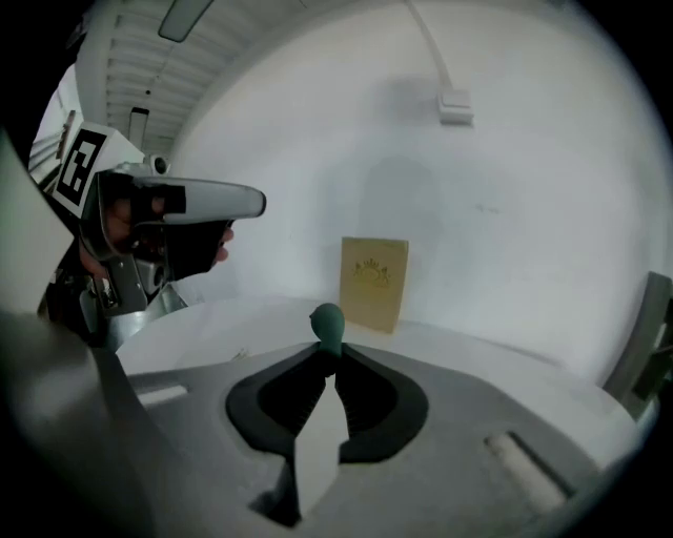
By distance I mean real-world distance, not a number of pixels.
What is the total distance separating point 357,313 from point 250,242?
55.9 cm

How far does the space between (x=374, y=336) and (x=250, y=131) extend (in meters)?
0.938

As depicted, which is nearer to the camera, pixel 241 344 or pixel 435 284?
pixel 241 344

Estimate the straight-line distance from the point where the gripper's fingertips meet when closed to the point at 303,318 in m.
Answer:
0.348

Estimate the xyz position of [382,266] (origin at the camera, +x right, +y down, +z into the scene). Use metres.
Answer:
(0.104, 0.004, 0.349)

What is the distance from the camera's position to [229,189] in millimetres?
92

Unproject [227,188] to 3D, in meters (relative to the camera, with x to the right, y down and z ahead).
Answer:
(-0.075, -0.052, 0.091)

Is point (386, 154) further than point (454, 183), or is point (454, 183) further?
point (386, 154)

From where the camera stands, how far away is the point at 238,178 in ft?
2.077

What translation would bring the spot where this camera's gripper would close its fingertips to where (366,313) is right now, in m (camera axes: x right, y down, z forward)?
(0.085, 0.073, 0.285)

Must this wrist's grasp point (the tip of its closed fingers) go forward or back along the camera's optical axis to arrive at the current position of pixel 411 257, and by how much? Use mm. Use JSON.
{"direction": "forward", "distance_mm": 280}

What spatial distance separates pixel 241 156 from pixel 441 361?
1035mm

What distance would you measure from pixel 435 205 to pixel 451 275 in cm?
17.9

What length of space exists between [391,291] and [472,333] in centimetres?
27.0

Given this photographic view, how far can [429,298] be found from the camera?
1.245 ft

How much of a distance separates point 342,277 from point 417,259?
0.202m

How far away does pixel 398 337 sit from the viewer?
0.348m

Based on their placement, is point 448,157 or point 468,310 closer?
point 448,157

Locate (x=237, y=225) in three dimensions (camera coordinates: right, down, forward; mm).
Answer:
(-483, -192, 691)

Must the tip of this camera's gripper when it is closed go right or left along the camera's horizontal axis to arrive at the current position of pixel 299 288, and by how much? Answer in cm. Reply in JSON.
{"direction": "left", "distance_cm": 13.0}

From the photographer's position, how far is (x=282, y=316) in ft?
1.421

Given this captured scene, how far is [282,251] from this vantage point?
583mm

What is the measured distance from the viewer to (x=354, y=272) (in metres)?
0.390

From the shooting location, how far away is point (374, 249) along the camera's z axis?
0.352 metres

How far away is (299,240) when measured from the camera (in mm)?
537
